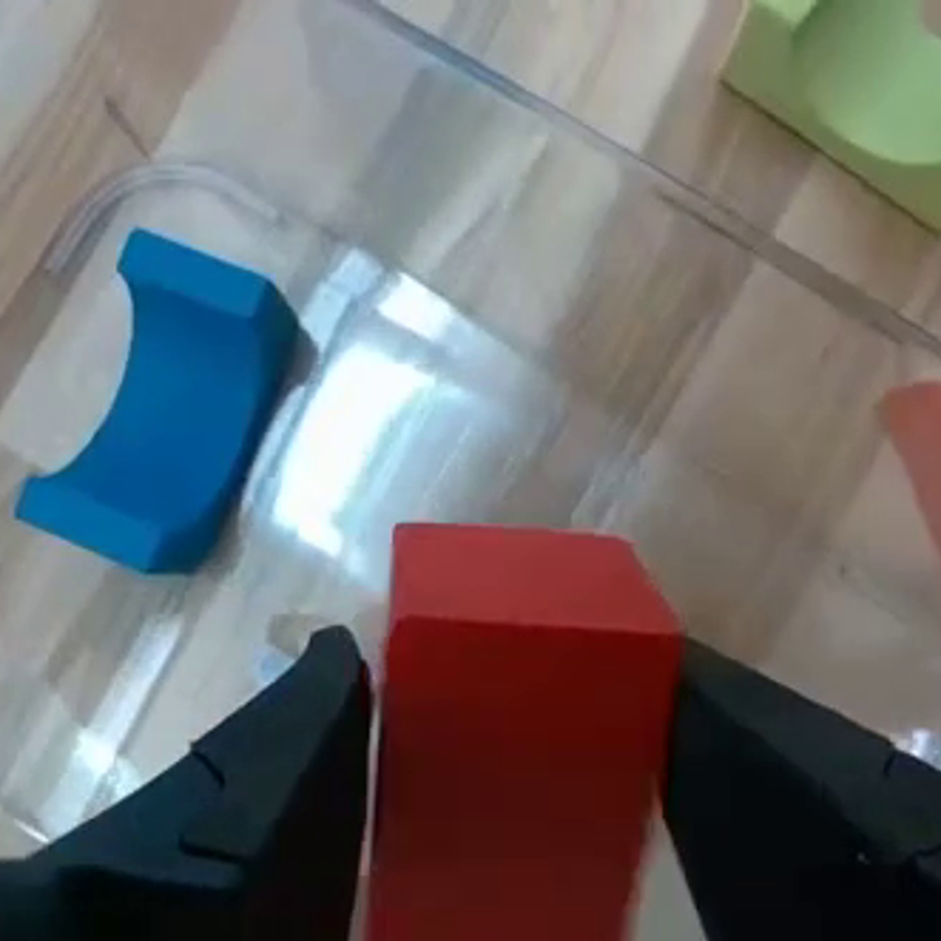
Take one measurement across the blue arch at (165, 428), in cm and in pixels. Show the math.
Physical span ≈ 6.1 cm
Endpoints: (111, 561), (234, 264)
Span in the image = √((234 − 111)² + (561 − 264)²) = 321 px
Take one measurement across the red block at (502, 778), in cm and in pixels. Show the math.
Physical span ≈ 2.9 cm
Endpoints: (379, 770), (656, 789)
Span in the image = √((656 − 379)² + (789 − 770)²) = 278 px
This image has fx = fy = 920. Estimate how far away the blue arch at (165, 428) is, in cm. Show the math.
Distance = focal length × physical span ÷ span in the image = 920 × 6.1 ÷ 321 = 17.5 cm
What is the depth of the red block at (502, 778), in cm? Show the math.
Distance = focal length × physical span ÷ span in the image = 920 × 2.9 ÷ 278 = 9.6 cm
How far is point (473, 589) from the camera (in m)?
0.098
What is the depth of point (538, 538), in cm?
11.5
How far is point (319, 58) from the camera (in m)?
0.211
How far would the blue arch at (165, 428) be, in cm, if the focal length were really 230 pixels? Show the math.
Distance = focal length × physical span ÷ span in the image = 230 × 6.1 ÷ 321 = 4.4 cm
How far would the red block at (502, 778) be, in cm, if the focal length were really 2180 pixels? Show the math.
Distance = focal length × physical span ÷ span in the image = 2180 × 2.9 ÷ 278 = 22.7 cm
